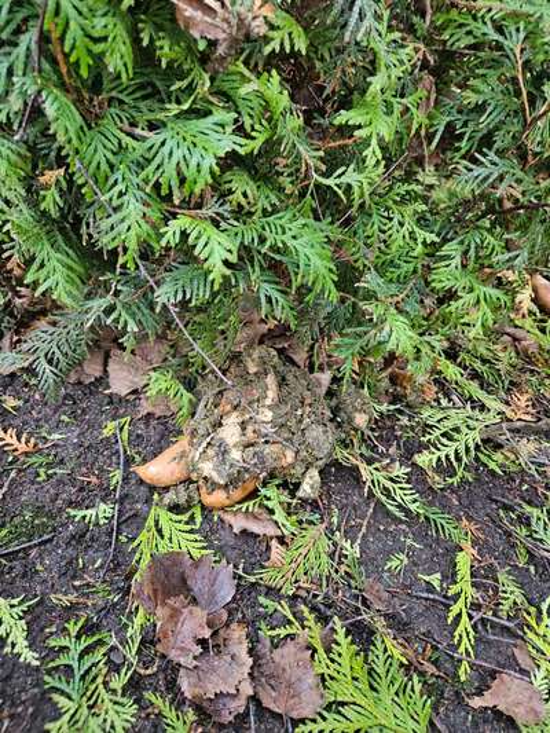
how long the green foliage near x=462, y=611 in real life
Answer in centimeters. Write numbers in words.
Nine centimetres.

Can I get the width of the dry curled leaf near x=186, y=582 in centimeters? Write numbers in words.
Five centimetres.

Can you estimate how wide the fallen brown leaf near x=220, y=675 actually is in centimeters? Write numbers in words.
Four centimetres.

For the log: distance between the fallen brown leaf near x=220, y=675 and the dry curled leaf near x=186, y=582 in centimeters? Write numbers in words.
Six centimetres.

